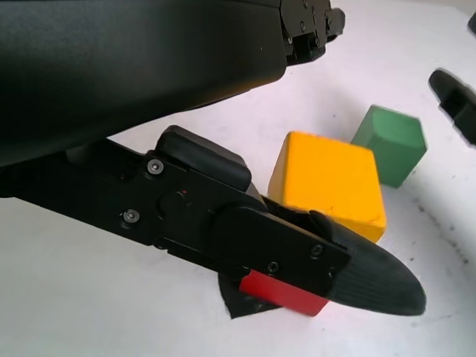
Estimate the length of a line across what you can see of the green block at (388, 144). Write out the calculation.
Physical size ~ 5.9 cm
Endpoints: (360, 125), (417, 163)
Size in pixels = sqrt((417 - 360)**2 + (163 - 125)**2) = 69 px
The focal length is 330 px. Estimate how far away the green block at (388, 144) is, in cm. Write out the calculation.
Distance = focal length * physical size / size in pixels = 330 * 5.9 / 69 = 28.2 cm
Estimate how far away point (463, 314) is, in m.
0.23
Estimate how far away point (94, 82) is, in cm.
5.1
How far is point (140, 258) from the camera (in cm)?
20.2
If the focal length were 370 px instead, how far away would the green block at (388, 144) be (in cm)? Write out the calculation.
Distance = focal length * physical size / size in pixels = 370 * 5.9 / 69 = 31.6 cm
